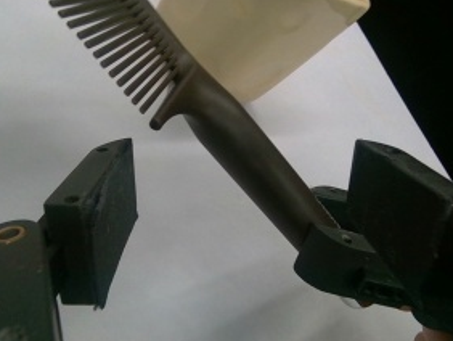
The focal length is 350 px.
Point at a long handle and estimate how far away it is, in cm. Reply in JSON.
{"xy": [232, 137], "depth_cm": 11.8}
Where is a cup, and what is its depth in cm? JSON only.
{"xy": [253, 18], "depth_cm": 18.6}
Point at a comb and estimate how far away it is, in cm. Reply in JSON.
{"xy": [111, 12], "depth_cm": 11.2}
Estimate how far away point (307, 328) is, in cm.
21.8
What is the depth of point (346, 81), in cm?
42.1
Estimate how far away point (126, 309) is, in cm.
16.1
